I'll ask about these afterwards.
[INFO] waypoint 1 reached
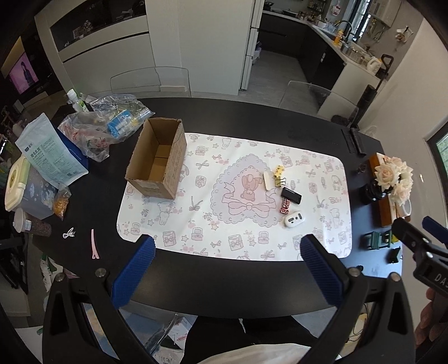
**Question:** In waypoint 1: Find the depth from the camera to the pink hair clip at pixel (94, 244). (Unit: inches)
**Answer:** About 16.1 inches.

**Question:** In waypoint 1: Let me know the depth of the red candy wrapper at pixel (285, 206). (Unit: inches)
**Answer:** The depth is 19.7 inches.

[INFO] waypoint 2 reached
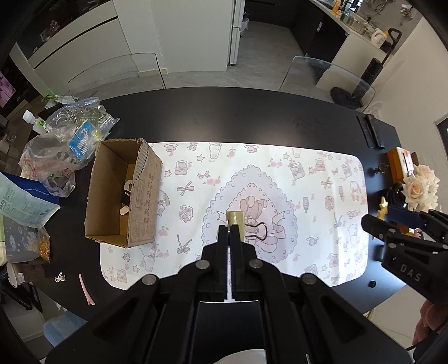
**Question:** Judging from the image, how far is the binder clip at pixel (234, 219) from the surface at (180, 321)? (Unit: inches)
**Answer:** Around 3.8 inches.

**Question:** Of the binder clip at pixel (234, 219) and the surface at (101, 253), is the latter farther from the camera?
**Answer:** Yes.

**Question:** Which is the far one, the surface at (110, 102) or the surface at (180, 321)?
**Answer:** My answer is the surface at (110, 102).

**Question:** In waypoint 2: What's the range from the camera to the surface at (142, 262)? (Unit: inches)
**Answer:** 13.8 inches.

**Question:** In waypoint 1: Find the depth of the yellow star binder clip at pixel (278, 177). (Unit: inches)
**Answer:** About 21.1 inches from the camera.

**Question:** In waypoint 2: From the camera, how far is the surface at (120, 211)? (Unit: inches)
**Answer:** About 14.2 inches from the camera.

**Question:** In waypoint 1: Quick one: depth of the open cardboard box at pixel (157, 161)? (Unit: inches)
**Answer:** About 20.9 inches.

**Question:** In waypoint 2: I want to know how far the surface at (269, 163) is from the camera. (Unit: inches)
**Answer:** Maybe 16.8 inches.

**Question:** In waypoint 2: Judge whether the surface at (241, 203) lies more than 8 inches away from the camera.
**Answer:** Yes.

